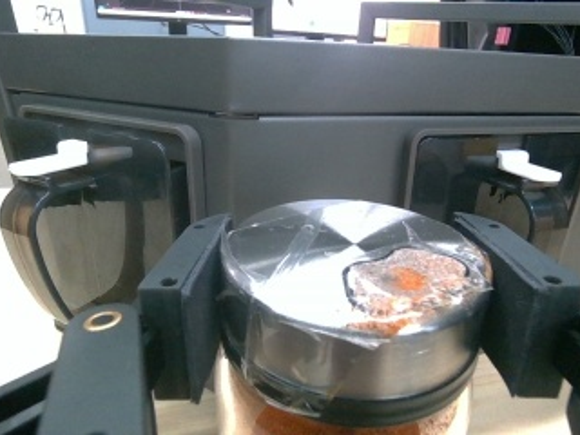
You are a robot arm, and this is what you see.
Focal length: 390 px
dist the spice jar @ (354, 299) to the spot at pixel (167, 356) ... 0.036 metres
dist the spot at pixel (526, 323) to the spot at pixel (200, 352) ... 0.062 metres
dist the spot at pixel (560, 113) to the spot at pixel (399, 145) ... 0.074 metres
dist the spot at pixel (428, 283) to the spot at pixel (296, 323) ... 0.027 metres
closer: the spot at pixel (560, 113) or the spice jar @ (354, 299) ... the spice jar @ (354, 299)
less depth (the spot at pixel (399, 145) vs the spot at pixel (167, 356)) ... the spot at pixel (167, 356)
the spot at pixel (296, 323) camera distance ... 0.065 metres
the spot at pixel (200, 352) camera distance ... 0.077 metres
